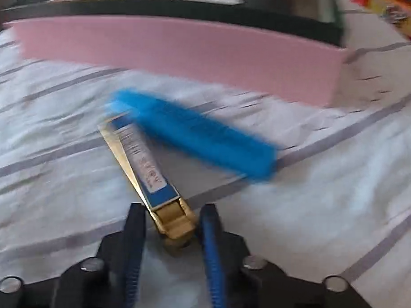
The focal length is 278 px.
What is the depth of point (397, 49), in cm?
19.4
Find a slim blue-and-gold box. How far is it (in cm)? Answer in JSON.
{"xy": [150, 181], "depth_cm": 11.6}
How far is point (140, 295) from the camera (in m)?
0.105
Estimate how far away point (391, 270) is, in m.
0.089
